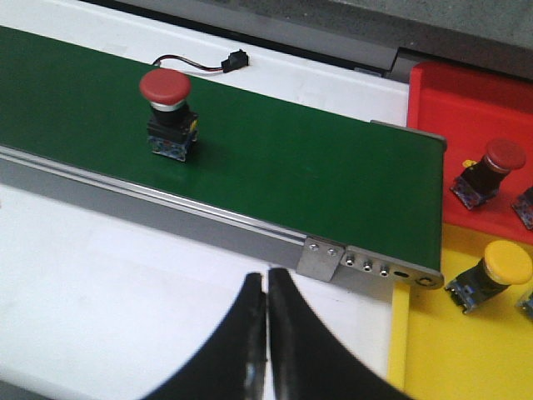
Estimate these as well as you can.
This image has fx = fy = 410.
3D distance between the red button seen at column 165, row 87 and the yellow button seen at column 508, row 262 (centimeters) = 30
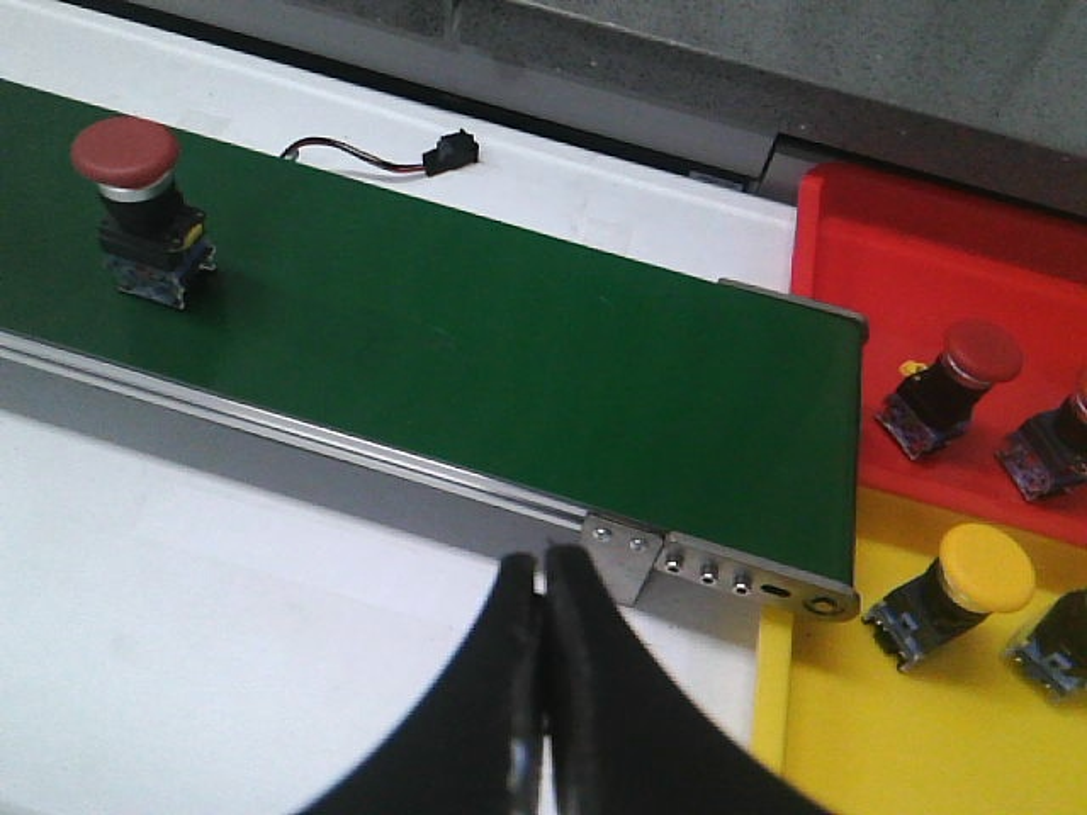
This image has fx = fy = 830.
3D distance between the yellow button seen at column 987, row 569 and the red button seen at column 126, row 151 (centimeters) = 37
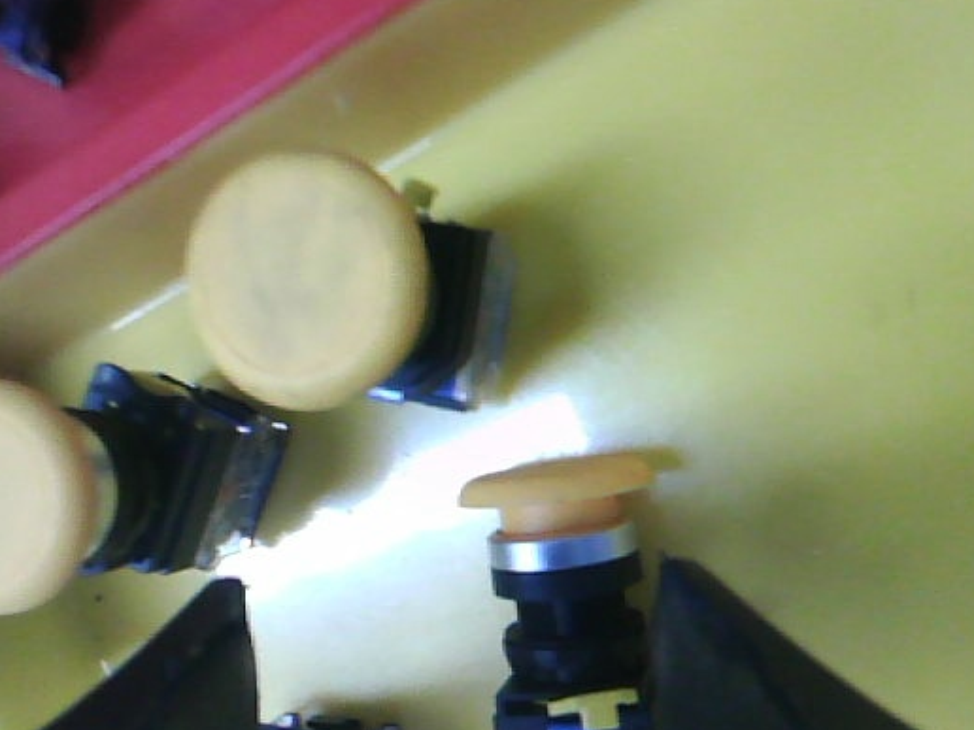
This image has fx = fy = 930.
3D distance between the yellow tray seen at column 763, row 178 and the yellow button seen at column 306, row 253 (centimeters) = 10
